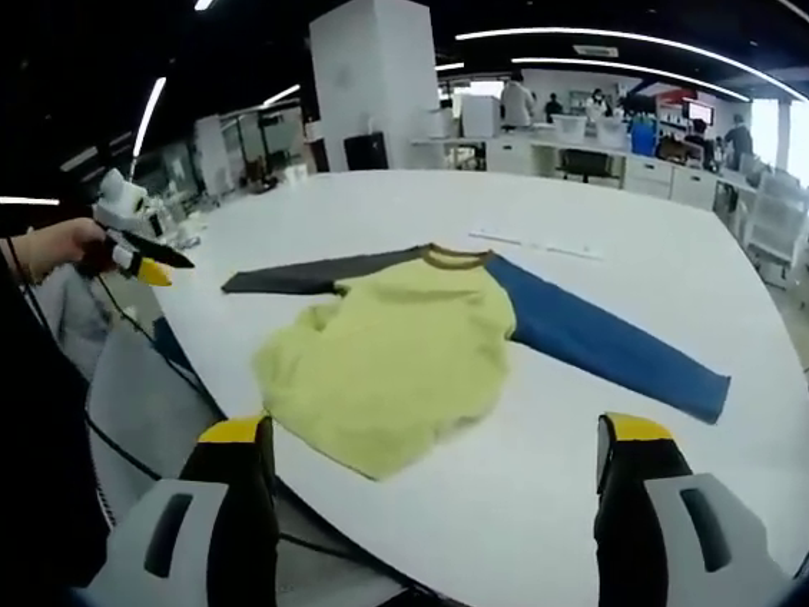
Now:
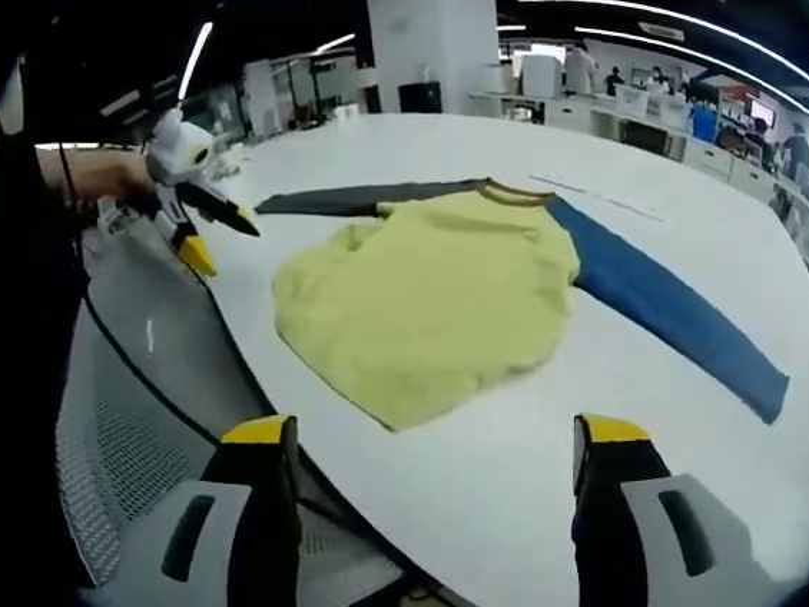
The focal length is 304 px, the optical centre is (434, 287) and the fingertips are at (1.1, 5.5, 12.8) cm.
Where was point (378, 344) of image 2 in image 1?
[353, 412]
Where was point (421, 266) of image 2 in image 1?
[380, 340]
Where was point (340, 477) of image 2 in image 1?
[338, 519]
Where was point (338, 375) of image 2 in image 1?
[323, 441]
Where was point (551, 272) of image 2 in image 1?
[491, 331]
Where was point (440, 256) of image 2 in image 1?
[394, 329]
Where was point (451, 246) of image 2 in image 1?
[403, 319]
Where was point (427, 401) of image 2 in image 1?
[400, 453]
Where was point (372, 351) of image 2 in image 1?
[349, 417]
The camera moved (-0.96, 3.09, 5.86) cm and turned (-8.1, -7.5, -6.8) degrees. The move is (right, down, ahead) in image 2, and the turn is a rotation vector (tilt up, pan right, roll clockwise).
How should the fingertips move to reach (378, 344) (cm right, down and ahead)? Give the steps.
Same point in image 1: (353, 412)
Lens distortion: too large to triangulate
Depth by eye ~ 26.3 cm
Right of the camera ~ -5.0 cm
Down from the camera ~ 5.0 cm
From the fingertips = (right, down, depth) - fingertips = (-5.0, 5.0, 26.3) - (1.1, 5.5, 12.8) = (-6.1, -0.5, 13.5) cm
Between the fingers? no
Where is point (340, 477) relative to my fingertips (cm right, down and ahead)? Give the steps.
Same point in image 1: (338, 519)
Lens distortion: too large to triangulate
Depth by eye ~ 17.4 cm
Right of the camera ~ -6.6 cm
Down from the camera ~ 13.2 cm
From the fingertips = (right, down, depth) - fingertips = (-6.6, 13.2, 17.4) - (1.1, 5.5, 12.8) = (-7.7, 7.7, 4.6) cm
Between the fingers? no
